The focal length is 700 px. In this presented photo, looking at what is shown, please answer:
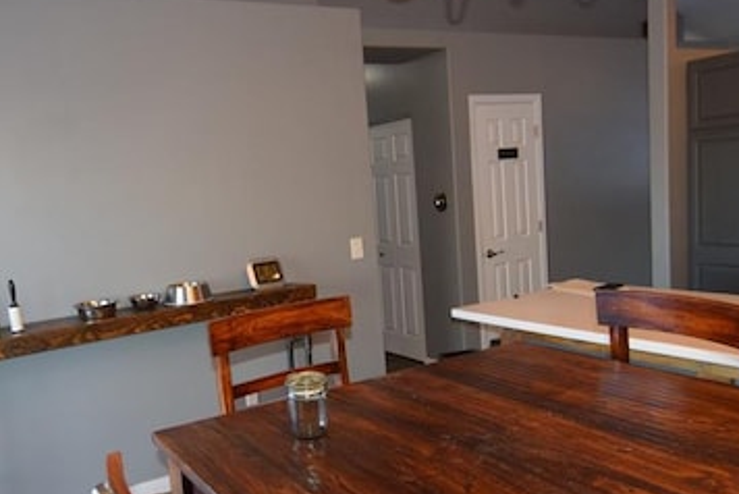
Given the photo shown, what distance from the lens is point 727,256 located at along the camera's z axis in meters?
4.13

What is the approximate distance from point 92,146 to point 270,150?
36.2 inches

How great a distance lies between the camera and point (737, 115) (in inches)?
159

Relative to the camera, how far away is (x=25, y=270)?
306 cm

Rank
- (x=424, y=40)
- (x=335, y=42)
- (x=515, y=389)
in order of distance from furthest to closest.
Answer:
(x=424, y=40), (x=335, y=42), (x=515, y=389)

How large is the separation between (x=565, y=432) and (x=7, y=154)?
266 cm

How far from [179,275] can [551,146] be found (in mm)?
3383

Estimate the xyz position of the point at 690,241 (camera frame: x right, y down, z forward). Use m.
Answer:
(1.87, -0.02, 4.25)

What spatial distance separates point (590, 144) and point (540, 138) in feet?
1.80

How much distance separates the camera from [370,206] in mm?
4093

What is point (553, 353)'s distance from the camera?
2.02 meters

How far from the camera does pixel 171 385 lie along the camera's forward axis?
137 inches

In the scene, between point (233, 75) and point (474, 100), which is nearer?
point (233, 75)

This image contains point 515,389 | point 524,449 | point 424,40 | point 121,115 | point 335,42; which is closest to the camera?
point 524,449

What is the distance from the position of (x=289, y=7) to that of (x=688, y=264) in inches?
107

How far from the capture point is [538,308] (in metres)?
2.79

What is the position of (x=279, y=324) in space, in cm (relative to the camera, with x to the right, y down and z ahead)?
(-27, 23, 204)

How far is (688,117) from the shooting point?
13.7ft

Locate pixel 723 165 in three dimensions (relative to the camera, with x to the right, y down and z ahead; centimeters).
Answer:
(198, -46, 412)

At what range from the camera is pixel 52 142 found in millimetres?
3123

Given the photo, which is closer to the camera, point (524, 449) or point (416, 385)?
point (524, 449)

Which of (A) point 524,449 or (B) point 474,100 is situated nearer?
(A) point 524,449

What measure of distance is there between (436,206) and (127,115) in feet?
8.78
